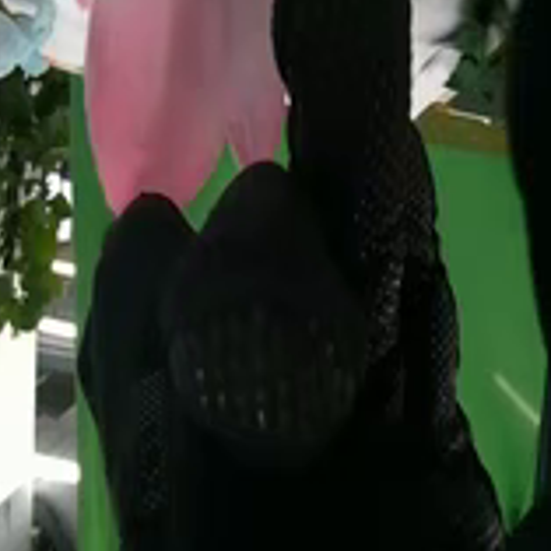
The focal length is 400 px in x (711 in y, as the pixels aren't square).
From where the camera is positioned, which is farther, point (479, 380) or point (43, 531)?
point (43, 531)

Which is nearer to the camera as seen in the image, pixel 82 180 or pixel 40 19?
pixel 40 19

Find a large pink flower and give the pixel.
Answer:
(166,61)

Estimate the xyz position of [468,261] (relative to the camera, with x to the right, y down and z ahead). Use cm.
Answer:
(59.2, -2.4, 116.3)

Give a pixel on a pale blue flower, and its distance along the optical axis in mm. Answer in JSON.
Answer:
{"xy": [12, 40], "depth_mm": 192}

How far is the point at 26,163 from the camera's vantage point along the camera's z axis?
8.511 ft

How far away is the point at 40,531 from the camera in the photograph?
325.9cm

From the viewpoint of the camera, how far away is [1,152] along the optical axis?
2521mm

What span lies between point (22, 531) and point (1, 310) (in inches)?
43.33

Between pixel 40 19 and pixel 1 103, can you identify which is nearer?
pixel 40 19

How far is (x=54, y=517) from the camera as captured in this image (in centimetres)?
325.5

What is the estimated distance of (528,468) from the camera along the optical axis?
47.45 inches

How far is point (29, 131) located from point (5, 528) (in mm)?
1596

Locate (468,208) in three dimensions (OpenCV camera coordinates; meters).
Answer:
(0.588, -0.114, 1.152)

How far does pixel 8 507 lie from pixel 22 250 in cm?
113.8

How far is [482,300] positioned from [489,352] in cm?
9.8

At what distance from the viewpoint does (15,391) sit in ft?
9.945

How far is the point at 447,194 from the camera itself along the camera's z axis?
3.765 feet

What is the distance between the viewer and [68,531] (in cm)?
325.1
